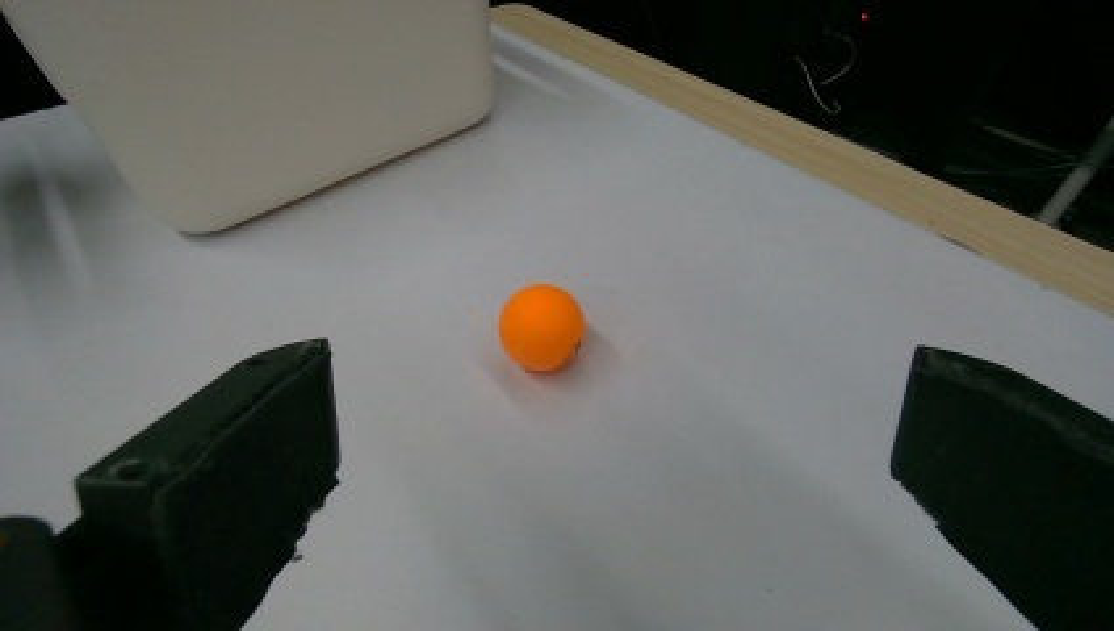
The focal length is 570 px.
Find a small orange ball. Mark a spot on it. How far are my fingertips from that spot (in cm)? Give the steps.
Where the fingertips would meet: pixel (601, 348), depth ≈ 11.2 cm
Small orange ball: pixel (542, 327), depth ≈ 24.7 cm
Forward = object depth − fingertip depth = 24.7 − 11.2 = 13.5 cm
Right of the fingertips ≈ -1.5 cm
Down from the fingertips ≈ -0.1 cm
Distance = √(forward² + right² + down²) = √(13.5² + (-1.5)² + (-0.1)²) = 13.6 cm
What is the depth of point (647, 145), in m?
0.410
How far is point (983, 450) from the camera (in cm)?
7.1
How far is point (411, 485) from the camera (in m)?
0.233
